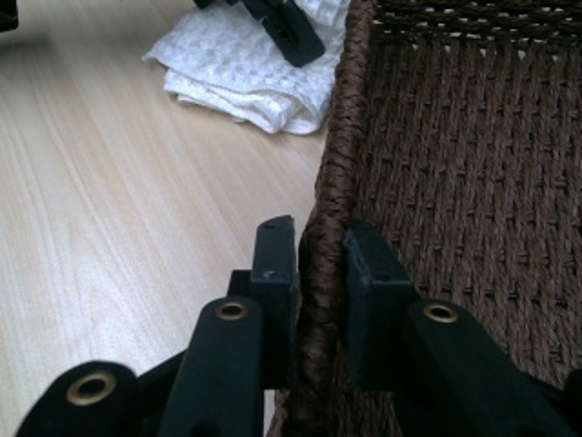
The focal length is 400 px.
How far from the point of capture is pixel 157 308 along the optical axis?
198mm

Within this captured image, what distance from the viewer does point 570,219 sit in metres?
0.215

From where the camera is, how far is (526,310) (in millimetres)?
191

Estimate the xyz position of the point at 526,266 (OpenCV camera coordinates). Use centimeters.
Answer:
(11.8, 2.4, 20.2)

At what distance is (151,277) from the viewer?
0.676 feet

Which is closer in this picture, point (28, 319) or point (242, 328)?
point (242, 328)

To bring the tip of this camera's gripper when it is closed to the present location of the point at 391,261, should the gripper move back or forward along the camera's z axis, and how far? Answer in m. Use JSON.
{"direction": "back", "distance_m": 0.032}

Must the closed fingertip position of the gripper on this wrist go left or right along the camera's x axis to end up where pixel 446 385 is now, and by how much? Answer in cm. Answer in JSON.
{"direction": "right", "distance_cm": 1.7}

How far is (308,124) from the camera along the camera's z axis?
0.853 feet

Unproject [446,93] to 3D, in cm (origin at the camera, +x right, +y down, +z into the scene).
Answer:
(9.7, -7.8, 25.2)

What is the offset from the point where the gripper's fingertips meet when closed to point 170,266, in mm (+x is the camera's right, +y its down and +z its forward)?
(-69, 19, 96)

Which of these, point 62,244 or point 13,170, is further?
point 13,170

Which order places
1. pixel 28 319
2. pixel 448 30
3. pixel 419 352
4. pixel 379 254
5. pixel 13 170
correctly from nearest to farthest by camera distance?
pixel 419 352
pixel 379 254
pixel 28 319
pixel 13 170
pixel 448 30

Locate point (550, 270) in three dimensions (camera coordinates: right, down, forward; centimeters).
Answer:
(12.9, 2.6, 20.2)

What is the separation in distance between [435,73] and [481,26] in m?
0.048

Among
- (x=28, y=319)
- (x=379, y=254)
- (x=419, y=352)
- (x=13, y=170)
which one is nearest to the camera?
(x=419, y=352)

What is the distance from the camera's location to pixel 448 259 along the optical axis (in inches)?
7.98

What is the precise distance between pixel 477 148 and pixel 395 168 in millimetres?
51

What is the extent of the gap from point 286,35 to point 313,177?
0.094 m

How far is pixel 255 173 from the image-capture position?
0.240 m

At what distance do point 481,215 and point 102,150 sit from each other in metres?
0.226

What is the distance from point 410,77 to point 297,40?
76 millimetres

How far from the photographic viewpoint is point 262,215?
0.745 ft

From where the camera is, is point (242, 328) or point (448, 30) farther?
point (448, 30)

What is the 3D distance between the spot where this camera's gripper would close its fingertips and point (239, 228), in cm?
11.4

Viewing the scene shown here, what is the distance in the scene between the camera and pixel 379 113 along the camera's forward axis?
0.244 meters

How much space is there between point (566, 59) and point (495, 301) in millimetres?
181
